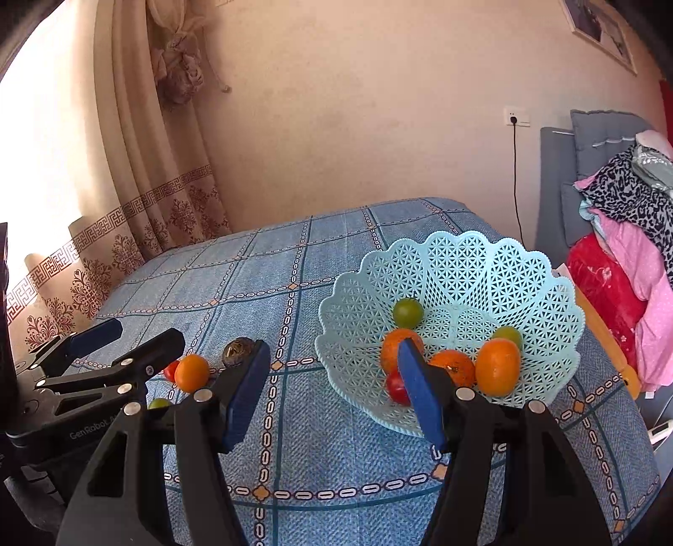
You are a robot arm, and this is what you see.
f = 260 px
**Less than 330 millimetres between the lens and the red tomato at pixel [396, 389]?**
Yes.

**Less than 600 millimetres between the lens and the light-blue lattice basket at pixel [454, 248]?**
Yes.

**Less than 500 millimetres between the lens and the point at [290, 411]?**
Yes.

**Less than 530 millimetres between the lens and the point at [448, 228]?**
Yes.

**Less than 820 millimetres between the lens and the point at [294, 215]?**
No.

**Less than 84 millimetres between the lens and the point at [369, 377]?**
No.

